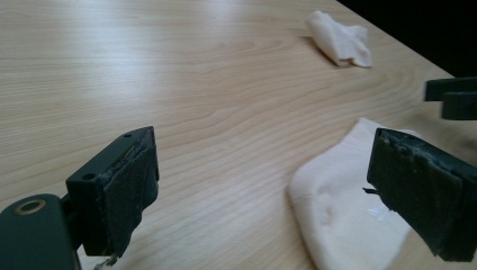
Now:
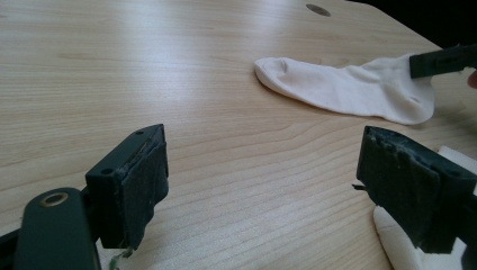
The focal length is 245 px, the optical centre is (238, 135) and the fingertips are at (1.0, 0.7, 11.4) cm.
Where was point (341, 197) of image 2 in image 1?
[260, 176]
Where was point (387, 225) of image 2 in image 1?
[298, 197]
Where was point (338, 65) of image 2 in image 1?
[270, 48]
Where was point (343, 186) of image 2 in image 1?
[264, 165]
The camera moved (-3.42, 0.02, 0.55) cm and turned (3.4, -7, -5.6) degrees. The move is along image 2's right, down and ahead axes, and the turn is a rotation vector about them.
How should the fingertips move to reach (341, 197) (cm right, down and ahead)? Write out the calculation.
Match in image 1: (260, 176)
Lens distortion: small
With the camera's turn undone = (260, 176) rotated by (-3.4, 7, 5.6) degrees = (286, 195)
Shift in x = 286 - 341 = -55 px
Pixels from centre = 286 - 238 = 48 px
Depth = (focal length × move right - pixels from centre × move ahead) / shift = (245 × (-3.42) - 48 × 0.55) / (-55) = (-837.9 - 26.4) / (-55) = -864.3 / (-55) = 15.7 cm
Right of the camera = (x - centre x) × depth / focal length = (341 - 238) × 15.7 / 245 = 6.6 cm
Down from the camera = (y - centre y) × depth / focal length = (197 - 135) × 15.7 / 245 = 4.0 cm
From the fingertips = (right, down, depth) - fingertips = (6.6, 4.0, 15.7) - (1.0, 0.7, 11.4) = (5.6, 3.3, 4.3) cm
Between the fingers? no
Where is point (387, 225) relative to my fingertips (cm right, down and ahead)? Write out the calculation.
Match in image 1: (298, 197)
Lens distortion: small
With the camera's turn undone = (298, 197) rotated by (-3.4, 7, 5.6) degrees = (325, 223)
Shift in x = 325 - 387 = -62 px
Pixels from centre = 325 - 238 = 87 px
Depth = (focal length × move right - pixels from centre × move ahead) / shift = (245 × (-3.42) - 87 × 0.55) / (-62) = (-837.9 - 47.85) / (-62) = -885.75 / (-62) = 14.3 cm
Right of the camera = (x - centre x) × depth / focal length = (387 - 238) × 14.3 / 245 = 8.7 cm
Down from the camera = (y - centre y) × depth / focal length = (225 - 135) × 14.3 / 245 = 5.3 cm
From the fingertips = (right, down, depth) - fingertips = (8.7, 5.3, 14.3) - (1.0, 0.7, 11.4) = (7.7, 4.6, 2.9) cm
Between the fingers? no
